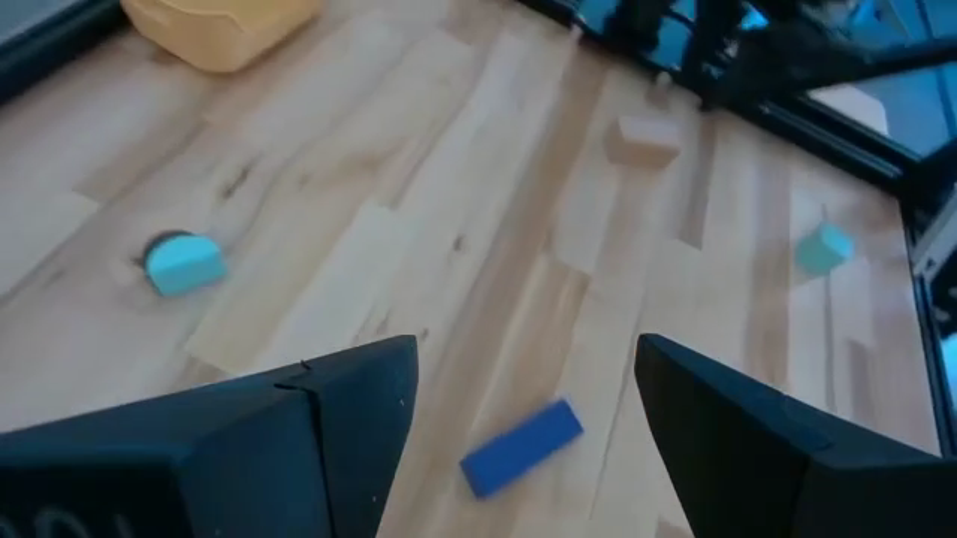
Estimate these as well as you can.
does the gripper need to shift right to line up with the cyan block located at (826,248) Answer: Yes.
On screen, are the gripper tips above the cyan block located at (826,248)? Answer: No.
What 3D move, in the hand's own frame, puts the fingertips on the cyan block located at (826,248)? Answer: Right by 299 millimetres, down by 72 millimetres, forward by 321 millimetres.
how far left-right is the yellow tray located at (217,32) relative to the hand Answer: Left by 197 millimetres.
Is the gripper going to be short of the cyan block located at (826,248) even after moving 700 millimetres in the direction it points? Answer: No.
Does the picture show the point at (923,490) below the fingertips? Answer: Yes.
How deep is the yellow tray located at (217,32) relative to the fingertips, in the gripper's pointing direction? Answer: Approx. 275 millimetres.
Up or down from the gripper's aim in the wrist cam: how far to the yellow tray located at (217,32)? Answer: Up by 100 millimetres.
